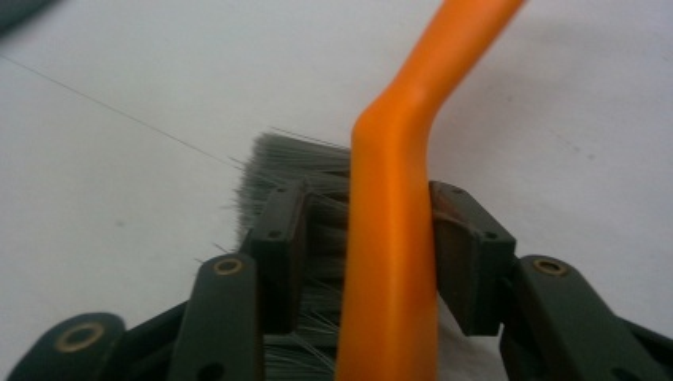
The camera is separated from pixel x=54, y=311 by 15.0 centimeters.
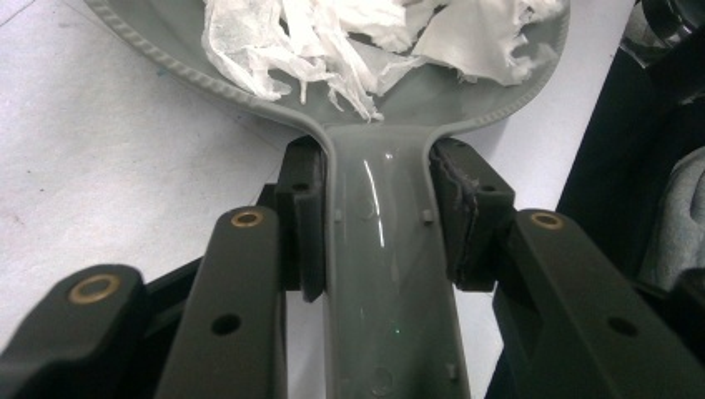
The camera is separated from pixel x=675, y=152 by 29.5 centimeters.
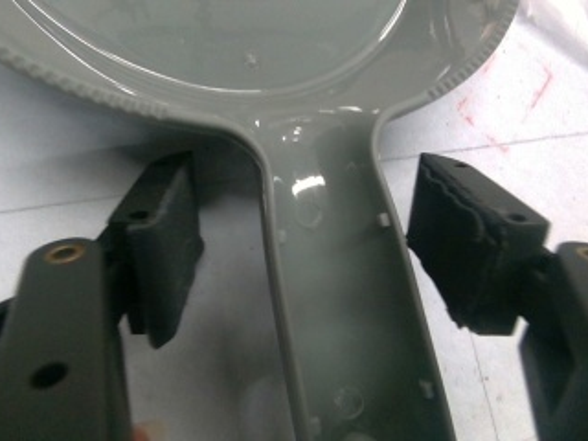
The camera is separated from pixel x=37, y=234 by 9.4 centimeters.
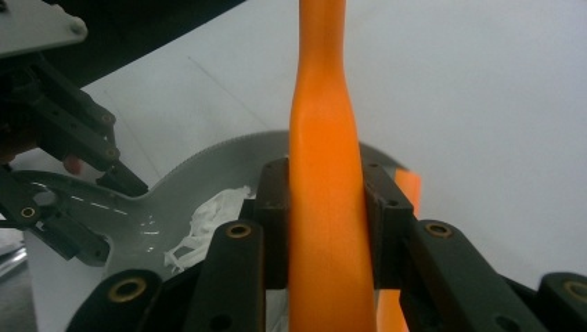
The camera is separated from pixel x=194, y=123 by 26.6 centimeters.
